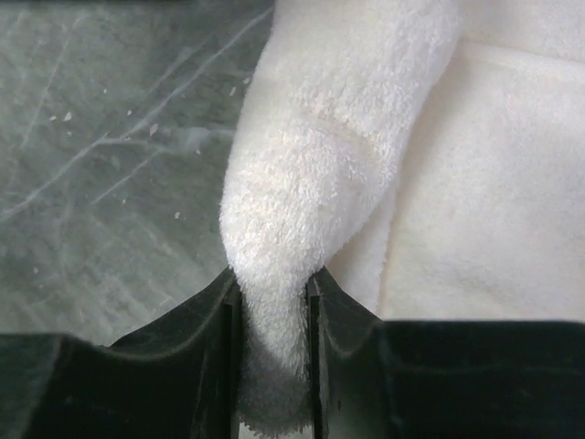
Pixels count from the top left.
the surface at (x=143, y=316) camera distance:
23 cm
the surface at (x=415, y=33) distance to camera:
12 cm
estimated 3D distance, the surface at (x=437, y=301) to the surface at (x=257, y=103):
11 cm
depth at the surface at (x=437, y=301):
16 cm
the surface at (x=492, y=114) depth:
15 cm
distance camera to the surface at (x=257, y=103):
13 cm
